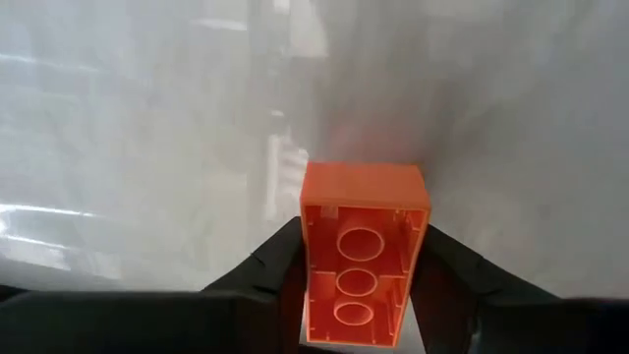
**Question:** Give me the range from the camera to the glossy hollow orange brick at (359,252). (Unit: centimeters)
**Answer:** About 9.0 cm from the camera.

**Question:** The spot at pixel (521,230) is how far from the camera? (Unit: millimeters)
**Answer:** Its depth is about 120 mm.

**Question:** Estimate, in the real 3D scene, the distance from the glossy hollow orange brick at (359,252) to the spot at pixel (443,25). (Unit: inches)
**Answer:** Best guess: 2.7 in.

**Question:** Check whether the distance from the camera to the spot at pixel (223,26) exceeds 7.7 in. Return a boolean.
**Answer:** False

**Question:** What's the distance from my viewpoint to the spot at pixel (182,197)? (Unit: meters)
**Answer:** Approximately 0.132 m.

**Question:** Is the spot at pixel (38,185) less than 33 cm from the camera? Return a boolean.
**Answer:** True

